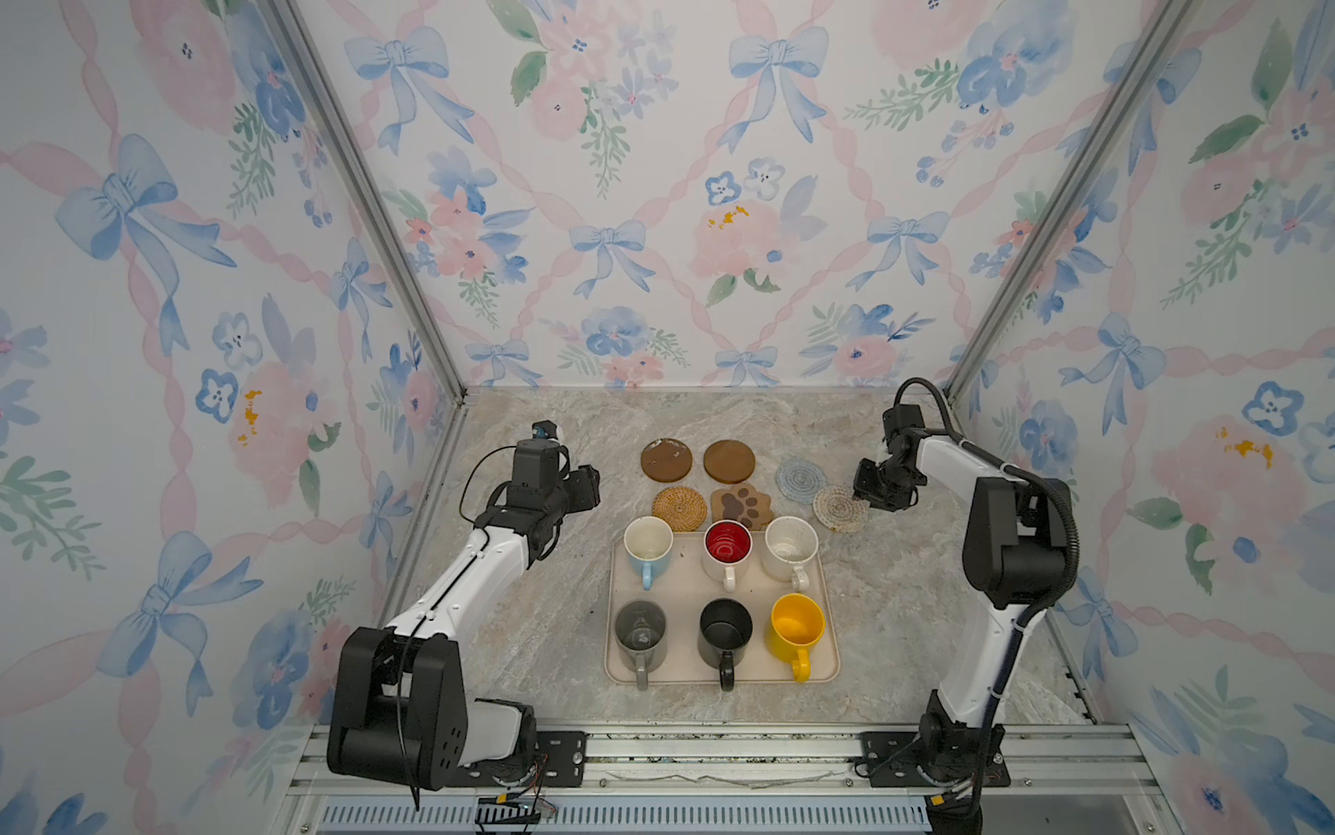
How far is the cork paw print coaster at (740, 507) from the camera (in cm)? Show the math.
True span ≈ 12.2 cm
Endpoints: (709, 507), (771, 507)
Apparent span = 771 - 709 = 62 px
Focal length ≈ 520 px
Depth = focal length · true span / apparent span = 520 · 12.2 / 62 = 102.3 cm
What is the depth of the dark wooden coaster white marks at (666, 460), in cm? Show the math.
True span ≈ 10.9 cm
Endpoints: (648, 442), (684, 477)
Apparent span = √((684 - 648)² + (477 - 442)²) = 50 px
Depth = focal length · true span / apparent span = 520 · 10.9 / 50 = 113.4 cm
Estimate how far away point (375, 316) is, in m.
0.936
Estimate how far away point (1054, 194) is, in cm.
90.1
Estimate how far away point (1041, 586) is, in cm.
55.3
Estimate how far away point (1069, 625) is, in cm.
90.7
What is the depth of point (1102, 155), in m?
0.822
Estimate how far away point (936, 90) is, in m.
0.796
